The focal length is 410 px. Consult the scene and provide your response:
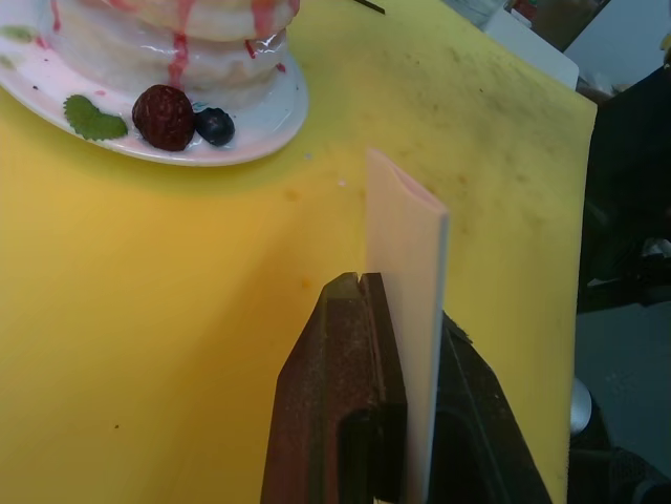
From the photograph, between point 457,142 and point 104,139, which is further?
point 457,142

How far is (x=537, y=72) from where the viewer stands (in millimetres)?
394

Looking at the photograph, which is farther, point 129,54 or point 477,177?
point 477,177

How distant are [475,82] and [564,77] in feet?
0.90

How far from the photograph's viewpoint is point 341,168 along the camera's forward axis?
0.625 feet

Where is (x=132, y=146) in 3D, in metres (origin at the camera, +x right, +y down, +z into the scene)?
(-0.063, -0.032, 0.127)

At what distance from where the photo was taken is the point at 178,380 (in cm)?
10.9

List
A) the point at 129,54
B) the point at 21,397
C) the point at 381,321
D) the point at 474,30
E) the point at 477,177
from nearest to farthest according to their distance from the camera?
the point at 381,321 < the point at 21,397 < the point at 129,54 < the point at 477,177 < the point at 474,30

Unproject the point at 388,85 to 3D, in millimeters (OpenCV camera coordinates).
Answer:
(31, -101, 255)

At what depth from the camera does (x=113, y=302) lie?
11.5cm

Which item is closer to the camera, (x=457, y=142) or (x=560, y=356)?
(x=560, y=356)

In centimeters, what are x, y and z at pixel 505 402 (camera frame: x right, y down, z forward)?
(2.6, 2.4, 6.4)

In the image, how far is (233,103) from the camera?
152 mm

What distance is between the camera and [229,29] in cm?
12.7

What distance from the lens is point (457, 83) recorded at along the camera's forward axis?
0.994 feet

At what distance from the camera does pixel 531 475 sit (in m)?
0.06

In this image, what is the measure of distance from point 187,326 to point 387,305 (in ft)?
0.23

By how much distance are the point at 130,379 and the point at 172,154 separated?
6.9cm

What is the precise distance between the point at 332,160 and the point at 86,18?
0.10 m

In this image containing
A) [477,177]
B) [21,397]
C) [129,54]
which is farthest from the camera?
[477,177]

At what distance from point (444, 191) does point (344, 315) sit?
16.0 cm

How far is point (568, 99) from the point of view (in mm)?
389

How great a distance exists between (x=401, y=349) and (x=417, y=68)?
269 millimetres
